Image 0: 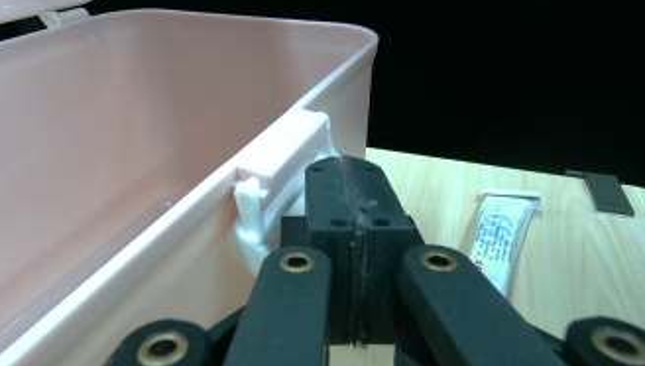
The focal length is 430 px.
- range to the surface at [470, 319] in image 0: 58 mm
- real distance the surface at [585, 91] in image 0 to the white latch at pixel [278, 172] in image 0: 779 mm
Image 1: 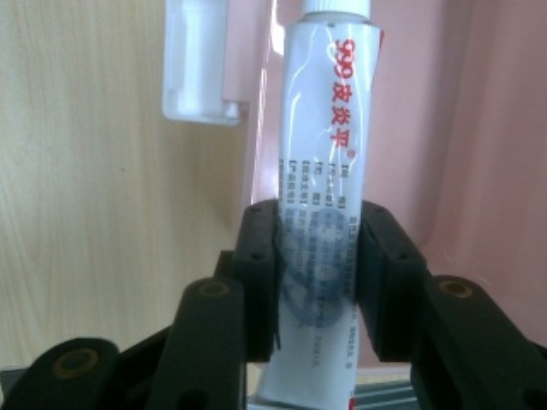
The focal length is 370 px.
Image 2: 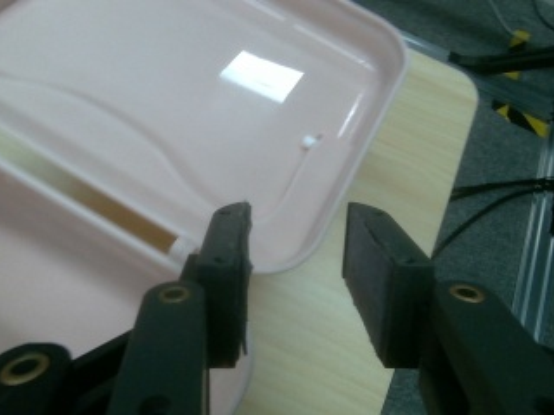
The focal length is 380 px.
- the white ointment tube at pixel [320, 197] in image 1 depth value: 83 mm
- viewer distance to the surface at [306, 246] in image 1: 86 mm
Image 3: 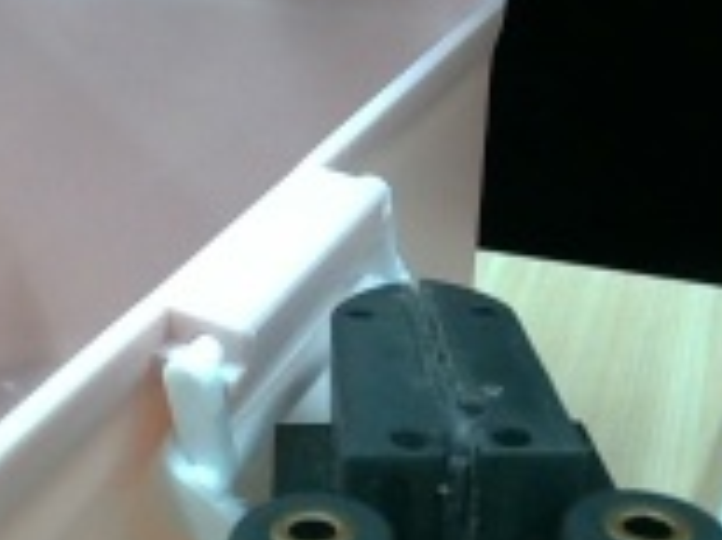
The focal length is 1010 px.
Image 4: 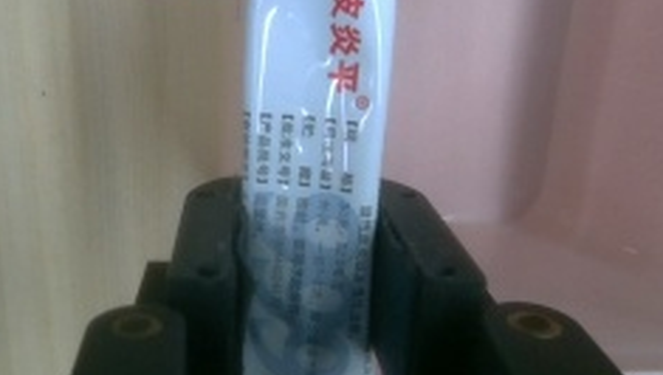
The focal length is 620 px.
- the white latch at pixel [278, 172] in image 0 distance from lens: 84 mm
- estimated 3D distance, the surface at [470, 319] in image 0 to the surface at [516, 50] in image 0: 749 mm
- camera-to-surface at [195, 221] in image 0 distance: 76 mm
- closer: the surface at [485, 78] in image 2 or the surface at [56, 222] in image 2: the surface at [56, 222] in image 2
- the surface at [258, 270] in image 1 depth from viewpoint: 73 mm
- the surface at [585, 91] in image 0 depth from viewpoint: 709 mm
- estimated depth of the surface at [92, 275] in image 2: 248 mm
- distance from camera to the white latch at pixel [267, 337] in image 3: 82 mm
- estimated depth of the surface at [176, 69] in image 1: 131 mm
